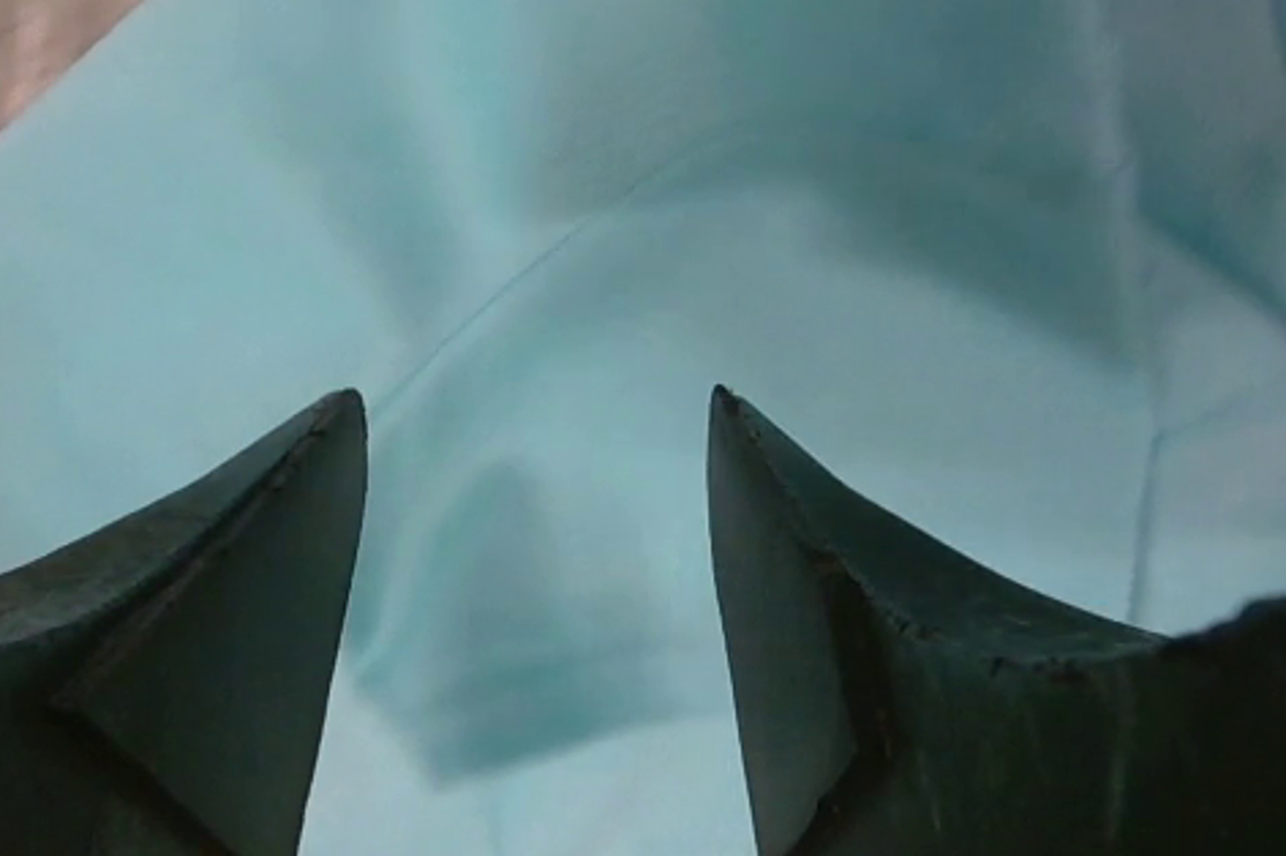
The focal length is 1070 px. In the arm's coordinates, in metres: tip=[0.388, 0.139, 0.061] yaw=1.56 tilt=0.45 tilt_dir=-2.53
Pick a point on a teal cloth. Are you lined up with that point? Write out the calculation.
Teal cloth: at (884, 36)
Where the gripper would land: (615, 266)
Offset right in the picture ~ 0.041 m
Offset up in the picture ~ 0.044 m
Picture right, in the arm's axes = (cos(yaw), sin(yaw)) = (cos(1.56), sin(1.56)) = (0.011, 1.000)
Picture up, in the arm's axes = (-sin(yaw), cos(yaw)) = (-1.000, 0.011)
Move = offset right * picture right + offset up * picture up = 0.041 * (0.011, 1.000) + 0.044 * (-1.000, 0.011) = (-0.044, 0.041) m
New position = tip + move = (0.388, 0.139) + (-0.044, 0.041) = (0.344, 0.180) m
Length of the move = sqrt((-0.044)**2 + 0.041**2) = 0.060 m
Lined up (within 0.02 m)? 0.060 >= 0.02, so no
